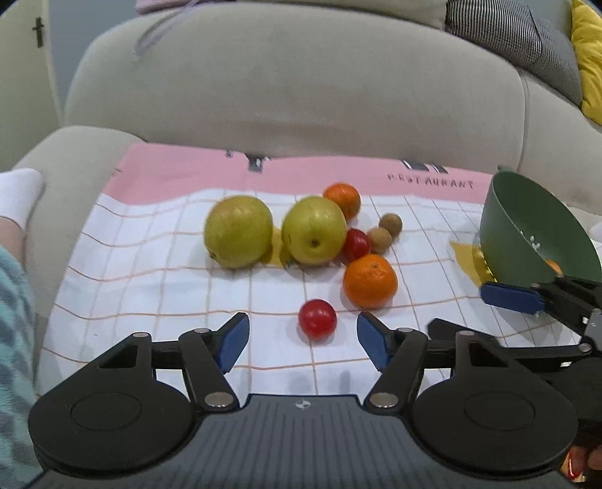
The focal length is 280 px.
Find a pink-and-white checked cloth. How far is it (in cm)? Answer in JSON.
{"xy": [158, 285], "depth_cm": 24.0}
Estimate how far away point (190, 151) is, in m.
0.405
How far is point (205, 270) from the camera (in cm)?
25.2
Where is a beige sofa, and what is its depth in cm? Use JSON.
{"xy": [301, 87], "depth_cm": 39.0}
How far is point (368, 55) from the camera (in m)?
0.371
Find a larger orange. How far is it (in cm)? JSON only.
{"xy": [370, 280], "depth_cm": 21.8}
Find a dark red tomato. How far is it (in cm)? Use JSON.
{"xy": [356, 245], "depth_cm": 25.9}
